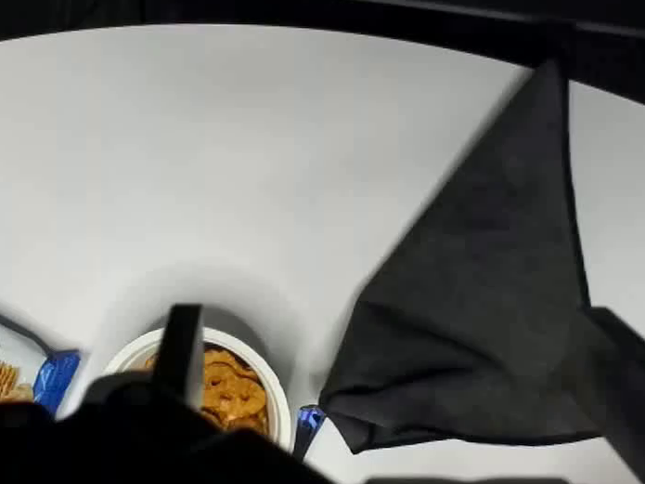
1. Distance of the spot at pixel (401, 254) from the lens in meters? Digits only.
0.556
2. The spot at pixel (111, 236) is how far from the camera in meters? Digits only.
0.559
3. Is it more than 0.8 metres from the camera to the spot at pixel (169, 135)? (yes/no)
no
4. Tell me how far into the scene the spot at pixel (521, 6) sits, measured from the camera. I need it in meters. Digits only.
0.486
